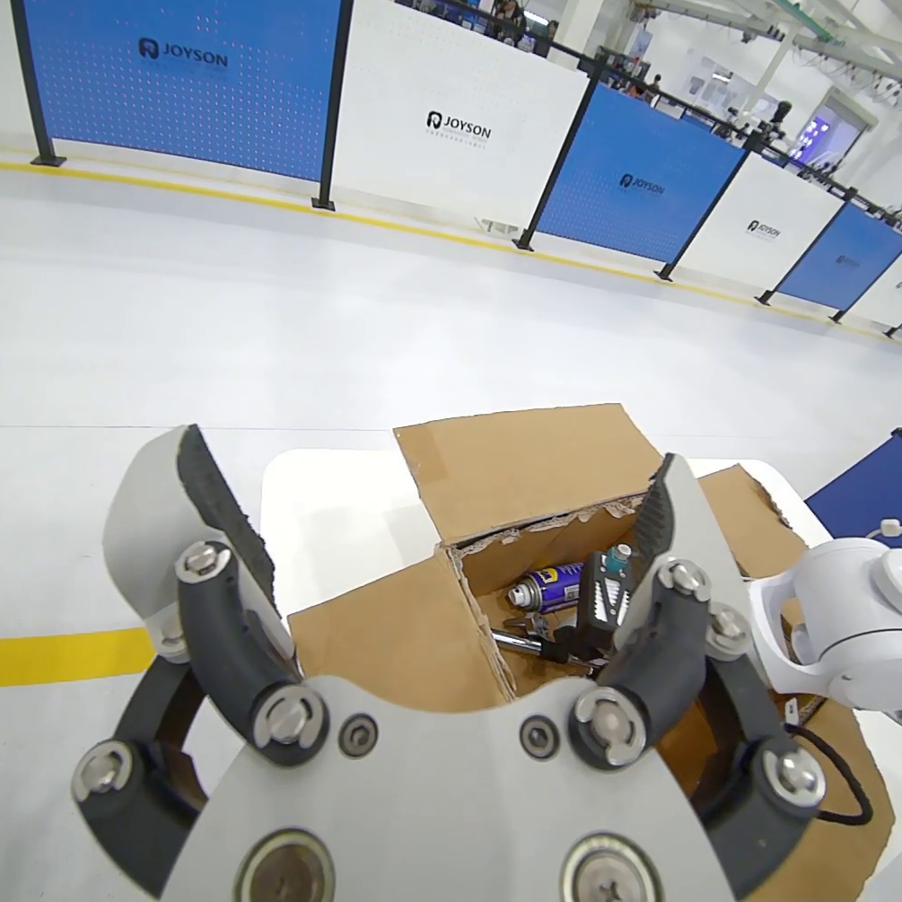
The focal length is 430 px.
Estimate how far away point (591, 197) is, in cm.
310.7
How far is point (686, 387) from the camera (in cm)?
258.3
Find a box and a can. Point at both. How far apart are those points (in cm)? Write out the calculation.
Box: pixel (517, 492), depth ≈ 38.6 cm
Can: pixel (553, 587), depth ≈ 46.8 cm
Gap in the image plane ≈ 12.6 cm
Depth gap = 46.8 − 38.6 = 8.2 cm
Total distance = √(gap in the image plane² + depth gap²) = √(12.6² + 8.2²) = 15.0 cm
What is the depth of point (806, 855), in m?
0.265
